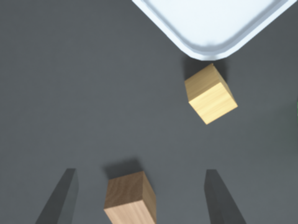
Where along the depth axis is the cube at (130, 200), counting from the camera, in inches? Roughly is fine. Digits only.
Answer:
11
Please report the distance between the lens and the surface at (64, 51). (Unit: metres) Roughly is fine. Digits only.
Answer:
0.24
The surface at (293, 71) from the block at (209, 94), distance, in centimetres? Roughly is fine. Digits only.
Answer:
8
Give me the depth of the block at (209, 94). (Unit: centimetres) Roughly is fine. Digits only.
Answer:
22
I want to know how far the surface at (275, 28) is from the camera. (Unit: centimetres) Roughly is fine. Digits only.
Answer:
23
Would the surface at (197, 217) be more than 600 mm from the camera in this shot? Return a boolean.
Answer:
False
